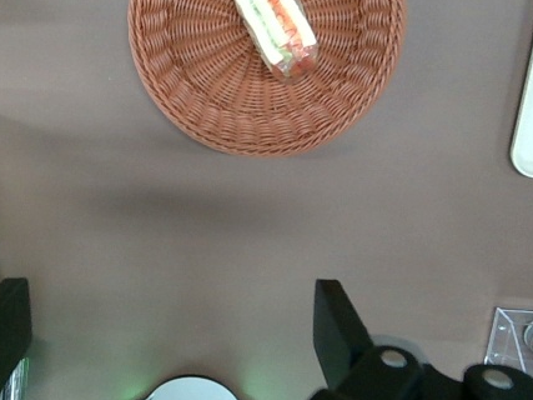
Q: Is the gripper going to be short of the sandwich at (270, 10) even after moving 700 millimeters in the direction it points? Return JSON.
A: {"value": false}
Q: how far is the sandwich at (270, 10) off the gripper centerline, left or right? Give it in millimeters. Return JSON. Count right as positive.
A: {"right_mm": 71}
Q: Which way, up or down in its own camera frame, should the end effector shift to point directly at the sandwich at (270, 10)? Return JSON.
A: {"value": "up"}
